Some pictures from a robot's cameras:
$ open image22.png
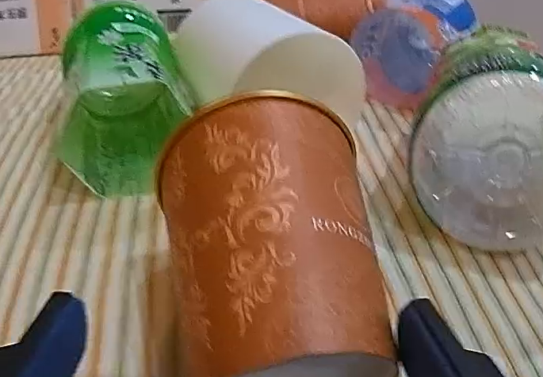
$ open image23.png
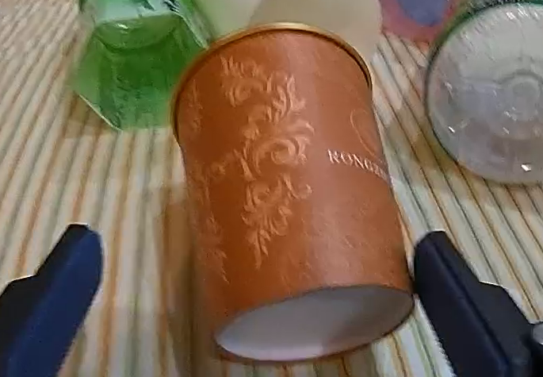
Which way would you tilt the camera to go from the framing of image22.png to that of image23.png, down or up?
down

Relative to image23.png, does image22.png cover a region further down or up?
up

